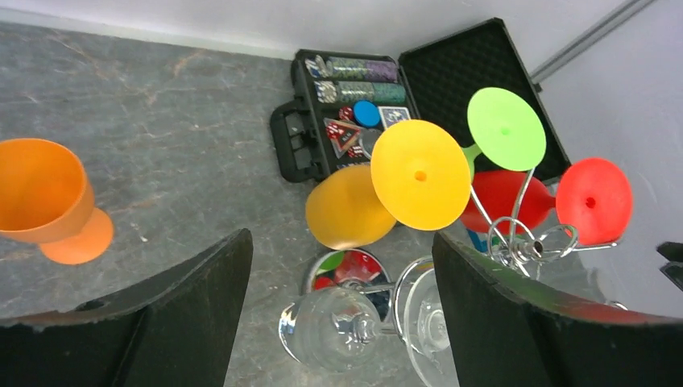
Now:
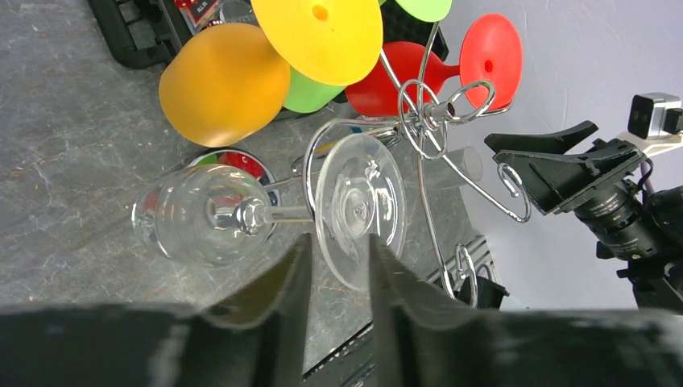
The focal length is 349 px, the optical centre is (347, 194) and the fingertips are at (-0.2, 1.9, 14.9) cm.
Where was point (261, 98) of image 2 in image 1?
[374, 224]
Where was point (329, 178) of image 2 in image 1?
[414, 303]
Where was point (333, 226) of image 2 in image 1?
[420, 340]
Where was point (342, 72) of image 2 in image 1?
[432, 222]
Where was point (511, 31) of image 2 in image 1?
[615, 171]
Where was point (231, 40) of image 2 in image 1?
[359, 183]
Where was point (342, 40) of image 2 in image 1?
[435, 196]
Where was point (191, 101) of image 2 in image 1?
[326, 221]
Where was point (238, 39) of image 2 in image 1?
[364, 182]
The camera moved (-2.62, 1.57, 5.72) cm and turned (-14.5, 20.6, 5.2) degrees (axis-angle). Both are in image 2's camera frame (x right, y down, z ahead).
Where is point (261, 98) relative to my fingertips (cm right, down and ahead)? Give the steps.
In image 1: (374, 224)
Lens distortion: small
Without the rotation = (374, 224) rotated by (14.5, -20.6, -5.2) degrees = (243, 137)
Disparity in y = 137 - 98 = 39 px
Pixels from centre = 137 - 194 = -57 px
Depth = (focal length × move down - pixels from centre × move ahead) / disparity = (349 × 1.57 - (-57) × 5.72) / 39 = (547.93 - (-326.04)) / 39 = 873.97 / 39 = 22.4 cm
Right of the camera = (x - centre x) × depth / focal length = (261 - 347) × 22.4 / 349 = -5.5 cm
Down from the camera = (y - centre y) × depth / focal length = (98 - 194) × 22.4 / 349 = -6.2 cm
Offset = (right, down, depth) - fingertips = (-5.5, -6.2, 22.4) - (-0.2, 1.9, 14.9) = (-5.3, -8.1, 7.5) cm
If I closed now, would that point be between the fingertips? no
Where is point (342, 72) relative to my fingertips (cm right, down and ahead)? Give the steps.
In image 1: (432, 222)
Lens distortion: small
Without the rotation = (432, 222) rotated by (14.5, -20.6, -5.2) degrees = (303, 130)
Disparity in y = 130 - 72 = 58 px
Pixels from centre = 130 - 194 = -64 px
Depth = (focal length × move down - pixels from centre × move ahead) / disparity = (349 × 1.57 - (-64) × 5.72) / 58 = (547.93 - (-366.08)) / 58 = 914.01 / 58 = 15.8 cm
Right of the camera = (x - centre x) × depth / focal length = (342 - 347) × 15.8 / 349 = -0.2 cm
Down from the camera = (y - centre y) × depth / focal length = (72 - 194) × 15.8 / 349 = -5.5 cm
Offset = (right, down, depth) - fingertips = (-0.2, -5.5, 15.8) - (-0.2, 1.9, 14.9) = (0.0, -7.4, 0.9) cm
If I closed now, would that point be between the fingertips? no
